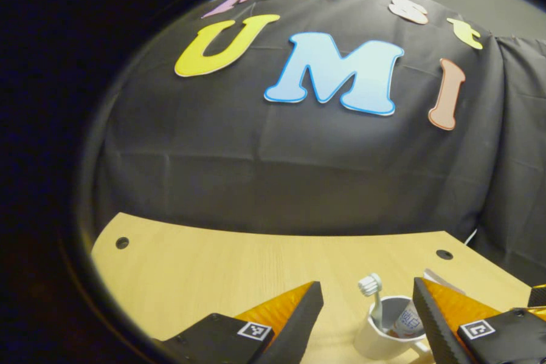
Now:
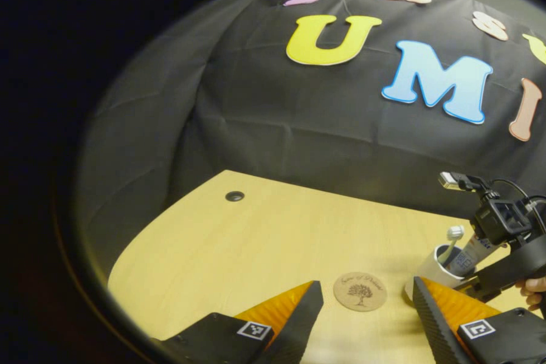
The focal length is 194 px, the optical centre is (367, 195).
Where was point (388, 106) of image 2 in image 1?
[272, 110]
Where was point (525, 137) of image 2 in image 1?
[449, 125]
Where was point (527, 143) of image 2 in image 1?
[453, 133]
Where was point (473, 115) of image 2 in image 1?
[380, 106]
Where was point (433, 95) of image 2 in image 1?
[327, 88]
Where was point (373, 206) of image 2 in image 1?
[260, 244]
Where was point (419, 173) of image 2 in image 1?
[320, 189]
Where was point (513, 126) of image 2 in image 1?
[433, 113]
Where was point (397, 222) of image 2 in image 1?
[292, 262]
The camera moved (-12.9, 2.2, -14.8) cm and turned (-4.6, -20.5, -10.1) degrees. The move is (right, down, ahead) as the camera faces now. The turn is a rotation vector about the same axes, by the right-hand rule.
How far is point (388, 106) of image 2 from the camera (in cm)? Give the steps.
In image 1: (272, 110)
Lens distortion: too large to triangulate
Estimated depth ≈ 66.4 cm
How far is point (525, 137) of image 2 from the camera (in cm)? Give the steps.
In image 1: (449, 125)
Lens distortion: too large to triangulate
Estimated depth ≈ 63.8 cm
